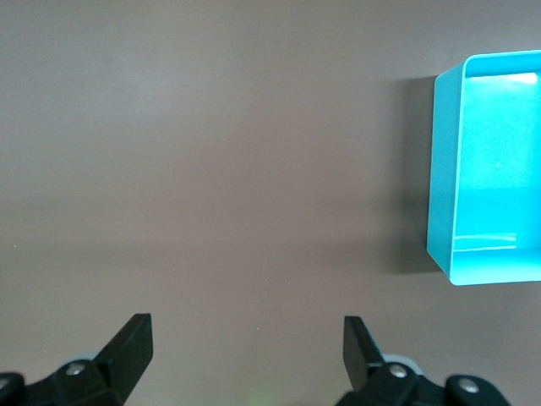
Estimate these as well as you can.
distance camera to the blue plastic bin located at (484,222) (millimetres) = 567
